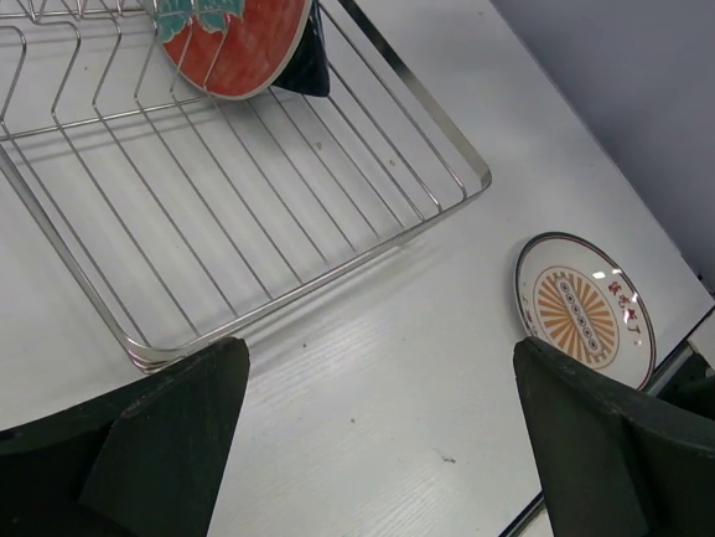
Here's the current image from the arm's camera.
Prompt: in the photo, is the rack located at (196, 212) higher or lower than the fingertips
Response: Higher.

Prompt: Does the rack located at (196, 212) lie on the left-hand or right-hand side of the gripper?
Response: Left.

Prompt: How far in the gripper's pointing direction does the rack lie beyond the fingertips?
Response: 20.9 centimetres.

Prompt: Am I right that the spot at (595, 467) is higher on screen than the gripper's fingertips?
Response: No.

